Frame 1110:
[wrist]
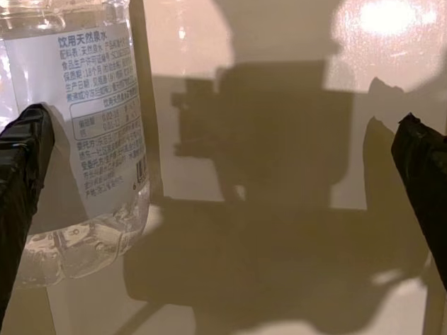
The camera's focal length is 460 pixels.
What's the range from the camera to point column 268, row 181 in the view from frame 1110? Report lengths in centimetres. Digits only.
17.0
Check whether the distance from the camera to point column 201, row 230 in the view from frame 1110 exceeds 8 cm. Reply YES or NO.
YES.
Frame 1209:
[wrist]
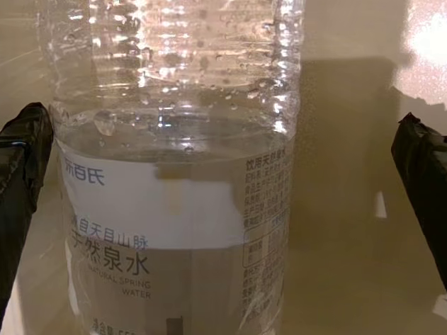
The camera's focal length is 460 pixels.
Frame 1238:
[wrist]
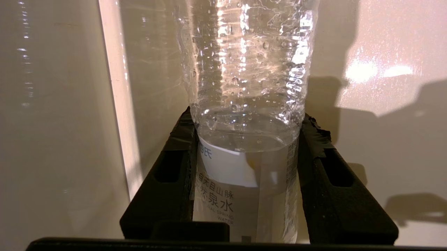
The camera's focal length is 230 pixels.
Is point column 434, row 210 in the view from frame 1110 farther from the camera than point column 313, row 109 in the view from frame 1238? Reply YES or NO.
NO.
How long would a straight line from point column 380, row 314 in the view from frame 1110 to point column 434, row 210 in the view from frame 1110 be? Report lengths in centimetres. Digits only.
9.2
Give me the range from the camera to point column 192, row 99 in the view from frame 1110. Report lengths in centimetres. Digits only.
16.0
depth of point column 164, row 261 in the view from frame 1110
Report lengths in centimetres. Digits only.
19.3
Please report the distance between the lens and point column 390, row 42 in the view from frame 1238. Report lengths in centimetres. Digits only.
11.9
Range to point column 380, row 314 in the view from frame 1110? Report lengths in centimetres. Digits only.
18.9
